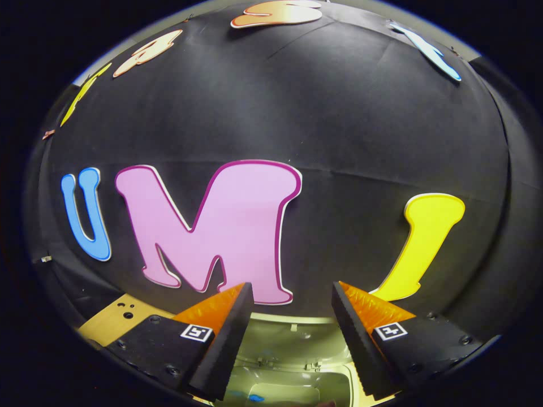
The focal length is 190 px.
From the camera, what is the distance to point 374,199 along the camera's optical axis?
225mm

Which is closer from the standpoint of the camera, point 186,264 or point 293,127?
point 293,127

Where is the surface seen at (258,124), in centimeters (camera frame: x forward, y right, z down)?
(22.0, -2.0, -12.0)

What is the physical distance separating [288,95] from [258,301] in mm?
399

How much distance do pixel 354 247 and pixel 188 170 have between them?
284 mm

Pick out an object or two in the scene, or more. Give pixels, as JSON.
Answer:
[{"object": "lid", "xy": [291, 333]}]

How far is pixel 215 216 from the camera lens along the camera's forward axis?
0.837 feet

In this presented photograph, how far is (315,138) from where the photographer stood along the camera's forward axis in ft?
0.708

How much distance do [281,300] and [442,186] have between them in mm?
377

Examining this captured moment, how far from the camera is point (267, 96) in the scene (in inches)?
8.24

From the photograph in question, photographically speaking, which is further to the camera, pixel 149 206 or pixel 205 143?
pixel 149 206

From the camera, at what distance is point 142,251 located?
0.301 meters

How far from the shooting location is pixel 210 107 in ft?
0.722

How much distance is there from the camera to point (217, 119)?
0.224 m

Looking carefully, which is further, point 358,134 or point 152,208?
point 152,208

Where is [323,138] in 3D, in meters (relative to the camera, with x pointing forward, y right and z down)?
(0.214, 0.066, -0.097)

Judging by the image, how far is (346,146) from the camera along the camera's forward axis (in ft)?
0.696

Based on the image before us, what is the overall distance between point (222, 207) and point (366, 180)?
0.205 metres
